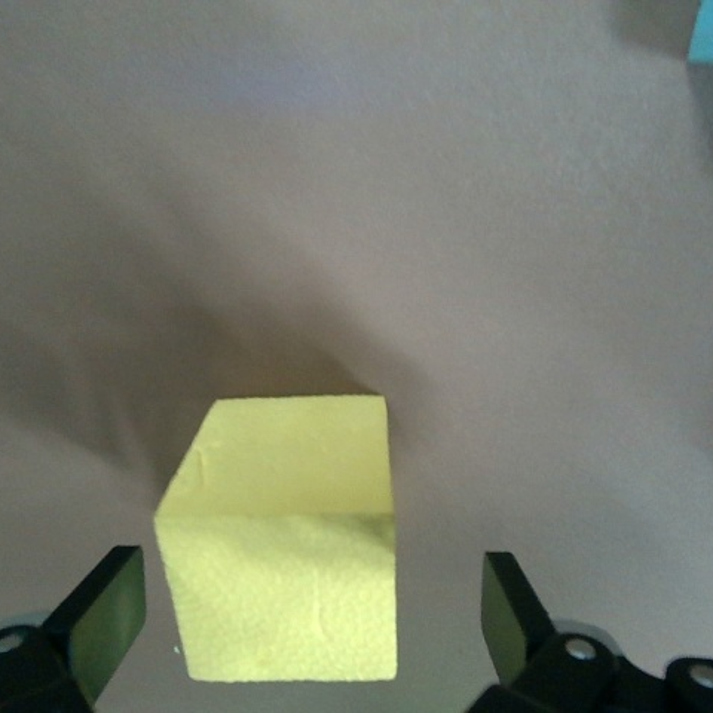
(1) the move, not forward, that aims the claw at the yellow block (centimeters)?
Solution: 0.7 cm left / 2.7 cm up.
